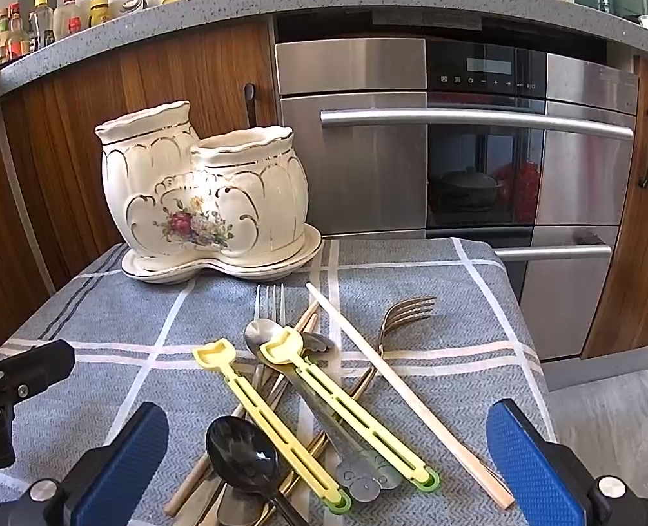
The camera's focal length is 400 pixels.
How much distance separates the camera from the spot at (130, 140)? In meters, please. 0.269m
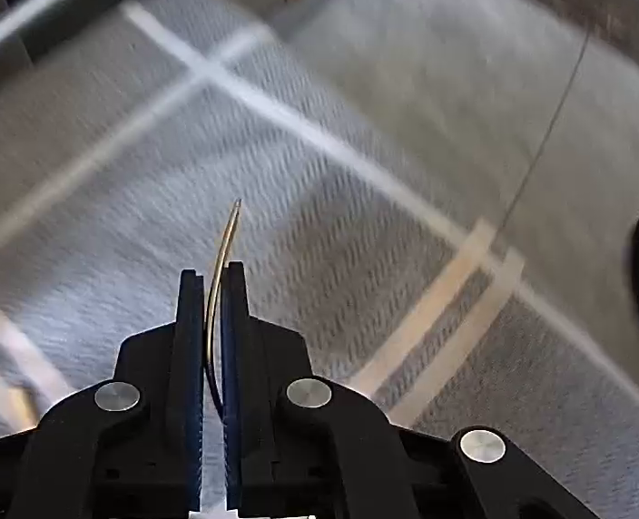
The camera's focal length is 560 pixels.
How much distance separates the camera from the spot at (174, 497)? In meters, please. 0.070m
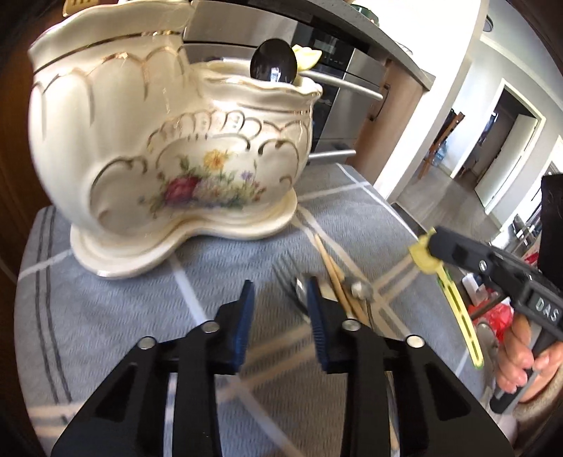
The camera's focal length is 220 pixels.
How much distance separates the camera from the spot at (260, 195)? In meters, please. 0.123m
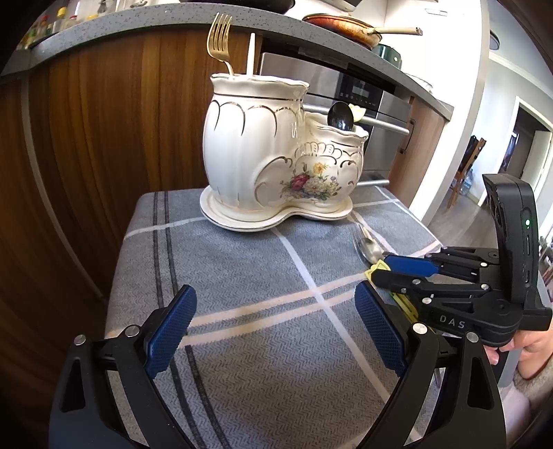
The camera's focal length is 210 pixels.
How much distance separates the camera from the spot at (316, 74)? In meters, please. 0.374m
